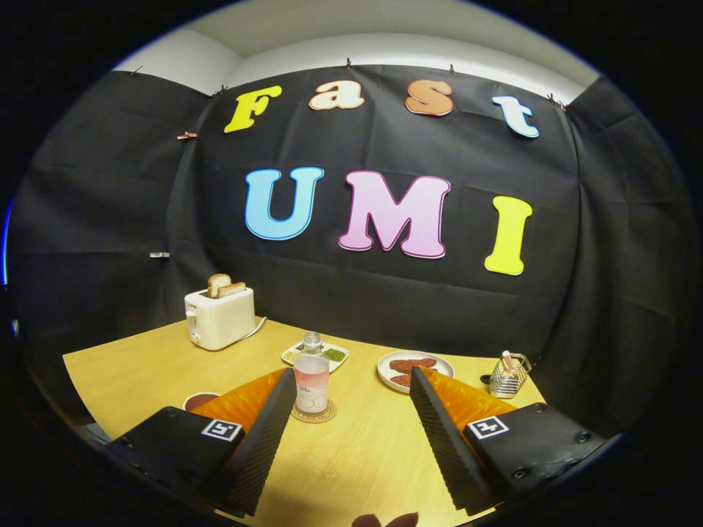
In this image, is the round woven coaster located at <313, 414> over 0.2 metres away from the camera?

Yes.

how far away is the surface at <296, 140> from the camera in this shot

0.812 metres.

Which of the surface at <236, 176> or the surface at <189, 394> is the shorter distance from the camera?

The surface at <189, 394>.

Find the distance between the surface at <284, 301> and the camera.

0.842 metres.

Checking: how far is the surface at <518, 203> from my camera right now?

0.654 metres.

